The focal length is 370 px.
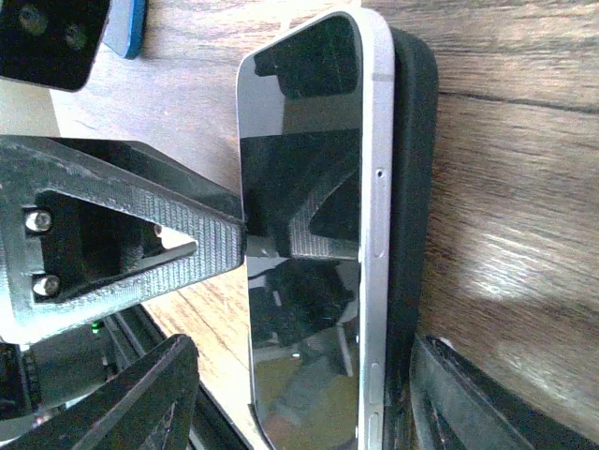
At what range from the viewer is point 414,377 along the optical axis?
9.4 centimetres

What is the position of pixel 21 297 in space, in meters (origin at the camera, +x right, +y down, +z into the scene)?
(-0.087, 0.023, 0.114)

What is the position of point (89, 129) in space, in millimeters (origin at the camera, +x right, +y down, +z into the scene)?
(-201, -91, 348)

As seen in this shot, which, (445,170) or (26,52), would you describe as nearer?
(445,170)

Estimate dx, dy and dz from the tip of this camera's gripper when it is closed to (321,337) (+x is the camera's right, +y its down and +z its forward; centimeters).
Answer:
(0.5, -0.2, 0.9)

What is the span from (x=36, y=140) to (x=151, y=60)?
0.446 feet

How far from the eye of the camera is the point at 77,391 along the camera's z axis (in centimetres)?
31.9

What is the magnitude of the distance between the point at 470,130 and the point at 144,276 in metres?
0.105

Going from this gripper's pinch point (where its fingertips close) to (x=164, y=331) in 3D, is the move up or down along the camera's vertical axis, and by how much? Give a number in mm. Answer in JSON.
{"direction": "down", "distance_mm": 43}

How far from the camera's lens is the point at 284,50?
0.097 metres

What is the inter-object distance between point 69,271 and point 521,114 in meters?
0.141

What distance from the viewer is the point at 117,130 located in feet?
0.943

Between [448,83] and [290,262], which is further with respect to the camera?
[290,262]

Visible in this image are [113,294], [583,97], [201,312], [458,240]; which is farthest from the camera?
[201,312]

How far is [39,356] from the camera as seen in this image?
0.302 m

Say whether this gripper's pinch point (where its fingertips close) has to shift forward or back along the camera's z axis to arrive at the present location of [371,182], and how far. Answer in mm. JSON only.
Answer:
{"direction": "back", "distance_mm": 18}

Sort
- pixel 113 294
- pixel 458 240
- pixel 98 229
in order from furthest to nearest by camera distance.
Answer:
pixel 98 229
pixel 113 294
pixel 458 240

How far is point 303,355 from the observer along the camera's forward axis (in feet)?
0.373

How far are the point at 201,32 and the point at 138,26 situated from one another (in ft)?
0.231

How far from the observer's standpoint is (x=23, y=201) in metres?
0.109

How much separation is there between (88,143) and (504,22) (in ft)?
0.492

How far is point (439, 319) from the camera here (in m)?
0.101

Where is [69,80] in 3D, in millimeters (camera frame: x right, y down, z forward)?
(-92, -58, 145)

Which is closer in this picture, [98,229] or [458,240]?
[458,240]

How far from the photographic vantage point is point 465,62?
88mm

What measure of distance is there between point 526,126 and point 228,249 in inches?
3.47

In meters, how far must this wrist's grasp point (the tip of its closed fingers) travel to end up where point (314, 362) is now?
0.015
